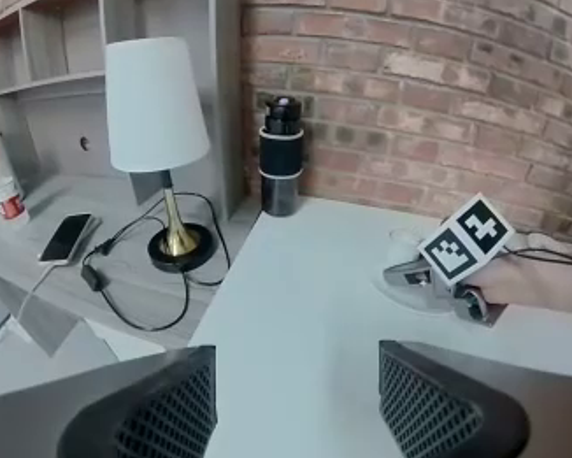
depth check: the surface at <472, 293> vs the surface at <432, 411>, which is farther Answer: the surface at <472, 293>
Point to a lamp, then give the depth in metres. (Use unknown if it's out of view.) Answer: <155, 109>, 0.31 metres
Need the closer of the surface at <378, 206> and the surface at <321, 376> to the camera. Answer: the surface at <321, 376>
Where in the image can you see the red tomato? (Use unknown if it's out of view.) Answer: unknown
